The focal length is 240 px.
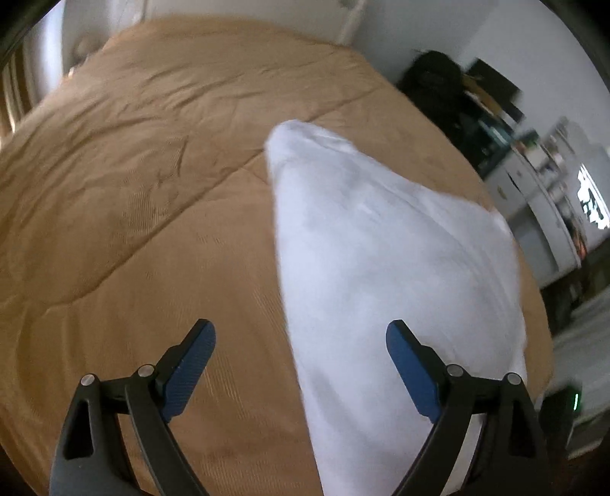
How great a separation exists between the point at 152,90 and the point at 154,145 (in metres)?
0.252

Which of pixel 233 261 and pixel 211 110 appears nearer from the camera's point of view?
pixel 233 261

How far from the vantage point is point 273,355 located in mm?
201

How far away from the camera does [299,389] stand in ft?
0.627

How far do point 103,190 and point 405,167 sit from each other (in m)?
0.530

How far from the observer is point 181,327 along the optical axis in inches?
7.35

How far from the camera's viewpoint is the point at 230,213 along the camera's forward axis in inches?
10.25

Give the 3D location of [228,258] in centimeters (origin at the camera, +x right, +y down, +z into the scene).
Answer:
(-7.4, 0.0, 23.4)

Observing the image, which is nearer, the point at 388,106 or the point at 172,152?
the point at 172,152

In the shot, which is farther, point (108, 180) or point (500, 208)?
point (500, 208)

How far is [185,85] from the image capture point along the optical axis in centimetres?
38.8

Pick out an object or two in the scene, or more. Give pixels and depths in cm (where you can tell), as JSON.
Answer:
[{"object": "large white padded garment", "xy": [381, 267]}, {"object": "tan bedspread", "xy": [134, 191], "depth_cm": 23.3}]

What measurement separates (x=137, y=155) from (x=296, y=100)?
36.8 cm

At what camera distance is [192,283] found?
209mm

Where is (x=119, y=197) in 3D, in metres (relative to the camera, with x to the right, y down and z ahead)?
(-0.226, -0.075, 0.222)

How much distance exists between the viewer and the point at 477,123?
1145 mm

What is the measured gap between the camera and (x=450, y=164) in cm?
53.3

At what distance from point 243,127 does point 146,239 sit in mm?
252
